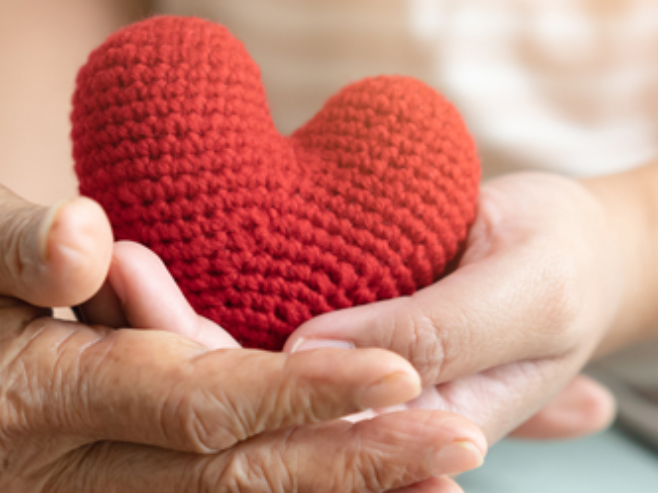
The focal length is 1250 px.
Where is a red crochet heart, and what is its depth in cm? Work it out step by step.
Pixel: (268, 183)
Opposite edges: (74, 115), (462, 242)
Apparent size = sqrt((462 - 74)^2 + (242 - 115)^2) = 408 px
True size ≈ 9.8 cm
Depth = focal length * true size / apparent size = 1250 * 9.8 / 408 = 30.0 cm
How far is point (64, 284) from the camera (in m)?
0.26
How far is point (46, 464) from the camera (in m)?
0.30
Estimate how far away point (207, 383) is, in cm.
26.7
